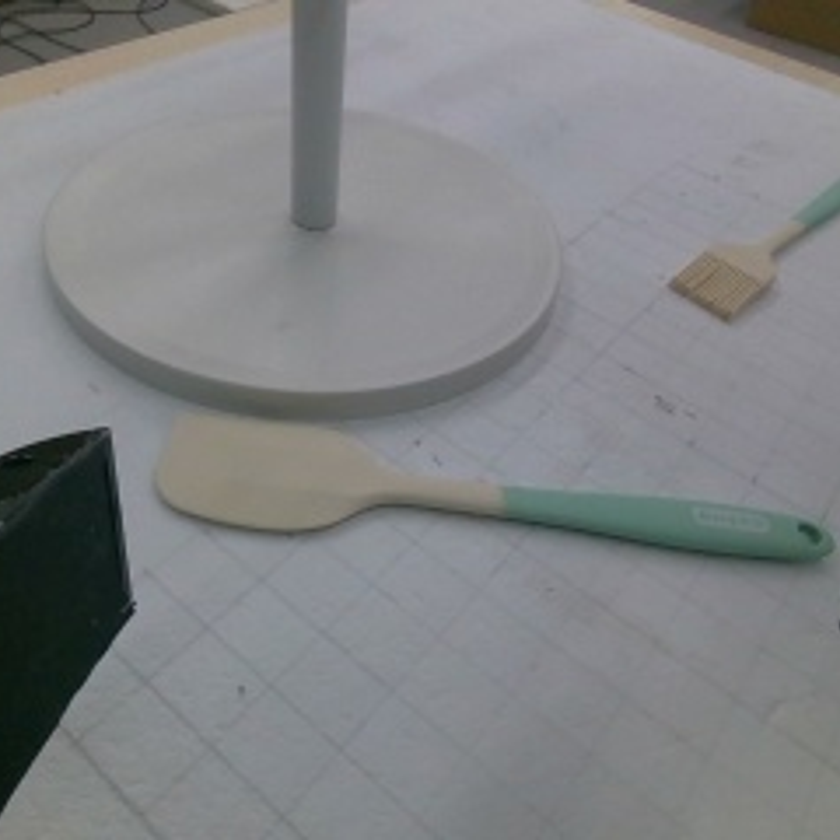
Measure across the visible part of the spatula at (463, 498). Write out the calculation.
True size ~ 20.7 cm
Edge pixels: (160, 463), (831, 542)
Apparent size = sqrt((831 - 160)**2 + (542 - 463)**2) = 676 px
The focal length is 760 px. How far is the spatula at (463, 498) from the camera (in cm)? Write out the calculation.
Distance from the camera = focal length * true size / apparent size = 760 * 20.7 / 676 = 23.3 cm
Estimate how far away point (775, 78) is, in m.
0.52
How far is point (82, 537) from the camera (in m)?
0.09
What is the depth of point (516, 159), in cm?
39.6
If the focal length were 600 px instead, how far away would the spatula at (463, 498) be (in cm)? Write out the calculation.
Distance from the camera = focal length * true size / apparent size = 600 * 20.7 / 676 = 18.4 cm
